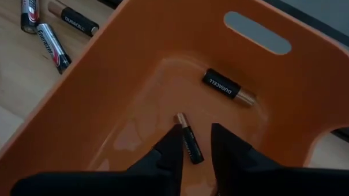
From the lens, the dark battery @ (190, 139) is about 6.0 inches away.
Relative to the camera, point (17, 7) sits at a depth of 7.2 inches.
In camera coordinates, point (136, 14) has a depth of 4.3 inches.
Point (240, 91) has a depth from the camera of 6.3 inches.
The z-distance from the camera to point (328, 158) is 6.5 inches.
